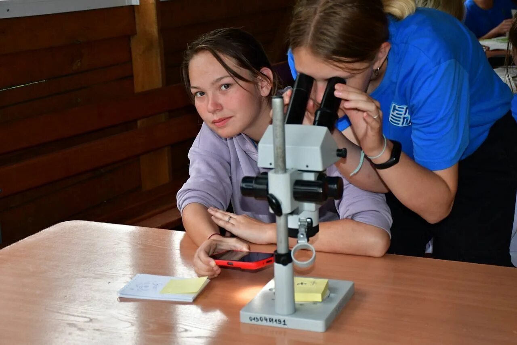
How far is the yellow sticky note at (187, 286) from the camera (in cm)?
190.4
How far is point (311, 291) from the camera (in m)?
1.814
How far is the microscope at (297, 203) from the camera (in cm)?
170.9
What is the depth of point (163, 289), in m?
1.910
